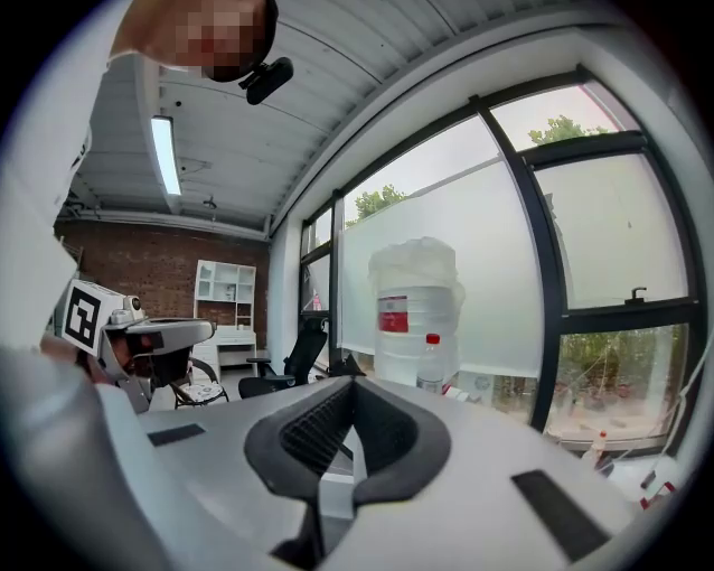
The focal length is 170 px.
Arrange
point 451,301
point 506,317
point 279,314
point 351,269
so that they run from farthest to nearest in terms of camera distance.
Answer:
point 279,314 → point 351,269 → point 506,317 → point 451,301

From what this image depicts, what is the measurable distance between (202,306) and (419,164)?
11.798 ft

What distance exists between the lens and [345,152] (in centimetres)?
135.8

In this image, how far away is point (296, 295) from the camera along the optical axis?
7.866 ft

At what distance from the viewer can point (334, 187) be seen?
185.4 cm

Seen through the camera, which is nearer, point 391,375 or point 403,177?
point 391,375

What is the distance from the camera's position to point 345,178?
171.3 centimetres

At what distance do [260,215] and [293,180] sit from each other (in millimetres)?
1196

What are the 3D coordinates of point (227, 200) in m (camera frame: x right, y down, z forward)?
(-2.088, -1.383, 2.189)

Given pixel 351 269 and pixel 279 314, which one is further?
pixel 279 314

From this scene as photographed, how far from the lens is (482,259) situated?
2.586 ft

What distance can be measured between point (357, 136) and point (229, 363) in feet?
12.110

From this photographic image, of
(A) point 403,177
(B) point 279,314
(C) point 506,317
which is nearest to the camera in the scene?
(C) point 506,317

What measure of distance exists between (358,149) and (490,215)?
125.9cm

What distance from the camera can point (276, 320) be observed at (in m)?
2.409

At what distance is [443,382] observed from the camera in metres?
0.355

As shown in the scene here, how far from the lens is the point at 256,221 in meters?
2.932

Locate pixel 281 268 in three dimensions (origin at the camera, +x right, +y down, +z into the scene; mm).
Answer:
(-1145, -267, 2430)

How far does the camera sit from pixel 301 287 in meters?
2.434

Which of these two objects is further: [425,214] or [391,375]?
[425,214]

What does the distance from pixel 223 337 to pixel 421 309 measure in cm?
282.9

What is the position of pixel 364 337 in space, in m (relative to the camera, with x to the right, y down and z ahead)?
(0.064, 0.461, 1.449)

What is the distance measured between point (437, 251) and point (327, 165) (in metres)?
1.770
